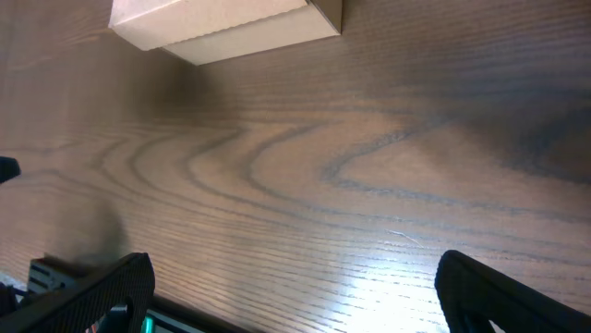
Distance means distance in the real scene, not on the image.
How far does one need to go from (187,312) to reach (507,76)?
375 millimetres

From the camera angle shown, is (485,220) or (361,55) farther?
(361,55)

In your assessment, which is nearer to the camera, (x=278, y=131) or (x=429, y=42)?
(x=429, y=42)

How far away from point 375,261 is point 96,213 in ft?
1.408

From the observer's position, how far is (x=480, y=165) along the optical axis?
8.15 inches

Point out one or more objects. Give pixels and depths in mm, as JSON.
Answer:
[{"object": "container", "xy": [223, 23], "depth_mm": 253}]

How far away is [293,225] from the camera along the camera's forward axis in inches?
10.98

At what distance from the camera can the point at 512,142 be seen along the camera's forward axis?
0.652 feet

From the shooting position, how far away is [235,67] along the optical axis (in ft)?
1.106

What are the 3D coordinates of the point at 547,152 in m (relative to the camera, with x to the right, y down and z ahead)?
(0.162, -0.008, 0.189)

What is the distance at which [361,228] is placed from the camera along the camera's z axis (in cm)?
24.6

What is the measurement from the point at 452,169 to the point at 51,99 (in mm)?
714

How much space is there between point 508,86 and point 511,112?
0.060 feet

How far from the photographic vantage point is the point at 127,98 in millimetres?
444

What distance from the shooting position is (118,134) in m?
0.448

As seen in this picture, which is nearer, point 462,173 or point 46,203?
point 462,173

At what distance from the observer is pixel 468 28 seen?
21.9 centimetres

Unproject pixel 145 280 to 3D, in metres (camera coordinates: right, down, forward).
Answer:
(-0.046, 0.036, 0.093)
